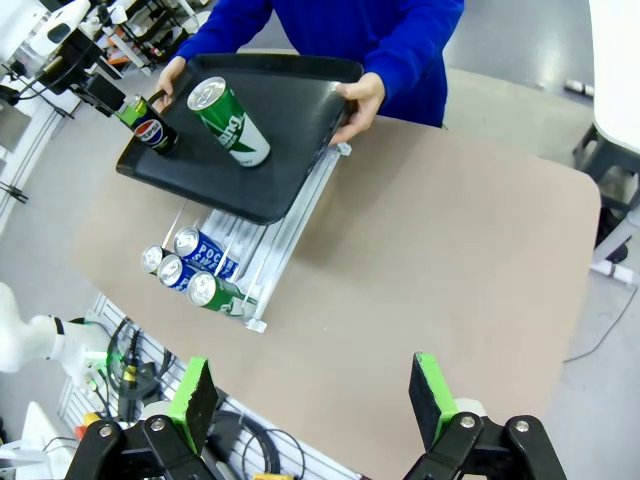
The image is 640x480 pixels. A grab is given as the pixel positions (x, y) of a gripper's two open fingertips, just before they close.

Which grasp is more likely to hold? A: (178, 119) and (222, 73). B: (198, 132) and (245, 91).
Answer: B

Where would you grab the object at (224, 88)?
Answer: [[197, 128], [241, 89]]

